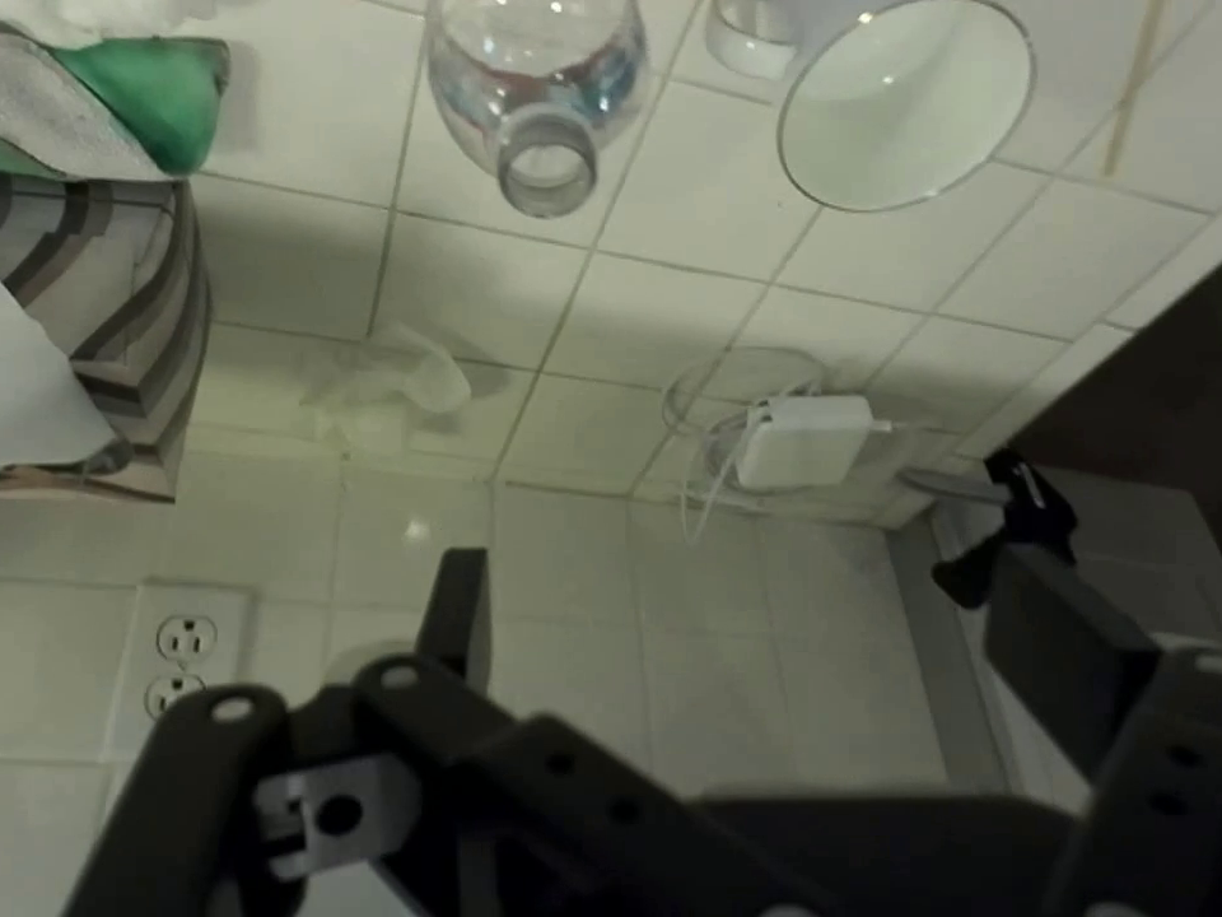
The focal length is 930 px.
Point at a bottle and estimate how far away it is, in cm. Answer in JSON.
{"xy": [539, 61], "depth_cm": 26.3}
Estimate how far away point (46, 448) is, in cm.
39.4
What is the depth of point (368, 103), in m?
0.443
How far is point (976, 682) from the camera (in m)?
0.731
